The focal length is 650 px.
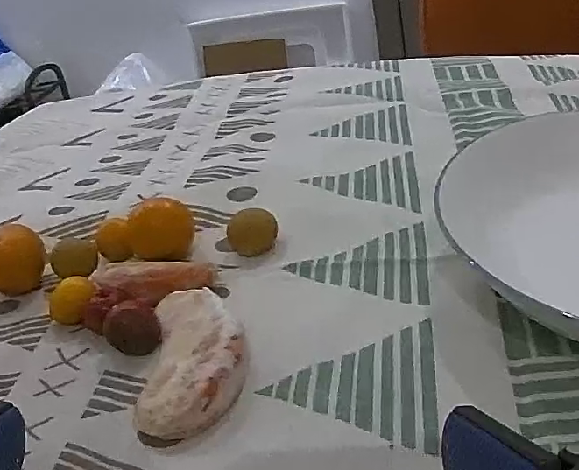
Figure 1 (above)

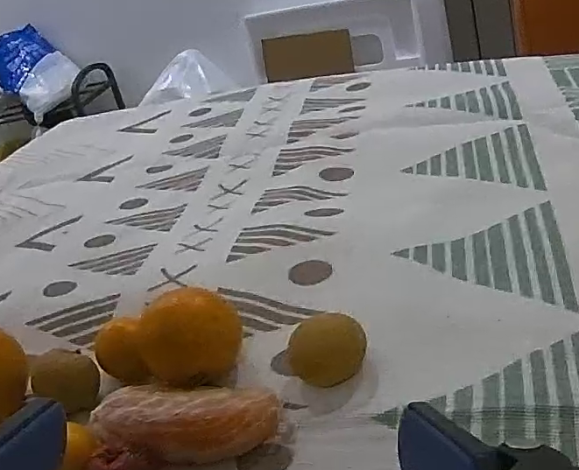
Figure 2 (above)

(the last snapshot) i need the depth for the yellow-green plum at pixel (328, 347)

About 22.0 centimetres.

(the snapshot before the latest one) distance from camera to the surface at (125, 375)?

About 28.2 centimetres.

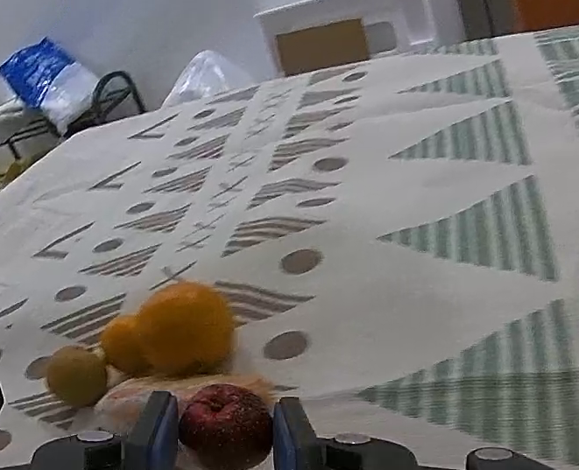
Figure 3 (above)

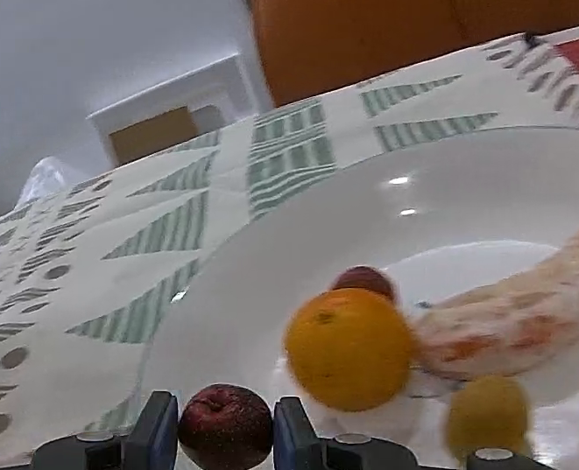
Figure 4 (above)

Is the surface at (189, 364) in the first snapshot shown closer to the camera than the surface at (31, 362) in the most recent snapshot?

Yes.

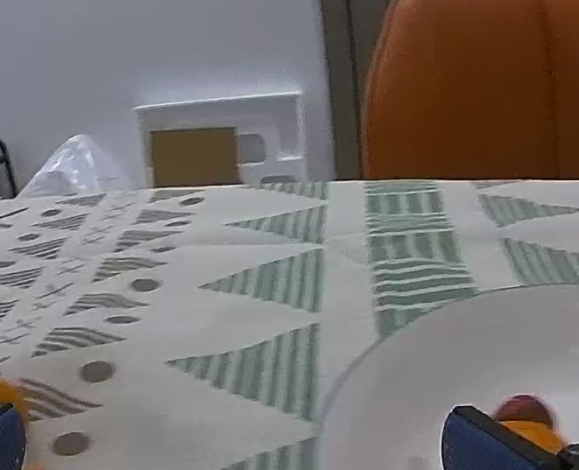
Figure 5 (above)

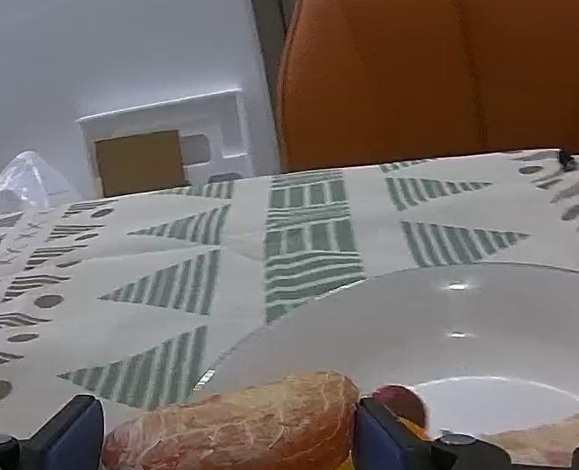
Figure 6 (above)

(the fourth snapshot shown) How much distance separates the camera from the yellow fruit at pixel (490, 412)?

About 16.8 centimetres.

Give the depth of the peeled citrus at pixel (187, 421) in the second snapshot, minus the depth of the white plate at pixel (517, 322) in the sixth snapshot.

-6.1 centimetres.

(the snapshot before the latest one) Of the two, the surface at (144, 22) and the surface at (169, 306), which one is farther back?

The surface at (144, 22).

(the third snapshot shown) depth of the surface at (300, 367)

About 23.9 centimetres.

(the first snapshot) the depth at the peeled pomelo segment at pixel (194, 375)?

About 25.1 centimetres.

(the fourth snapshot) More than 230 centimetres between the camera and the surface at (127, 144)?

No.

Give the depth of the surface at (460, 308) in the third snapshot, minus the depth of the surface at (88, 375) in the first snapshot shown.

-5.1 centimetres.

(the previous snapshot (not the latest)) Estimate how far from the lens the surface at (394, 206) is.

About 47.2 centimetres.

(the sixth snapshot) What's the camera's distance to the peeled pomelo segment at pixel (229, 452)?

About 11.8 centimetres.

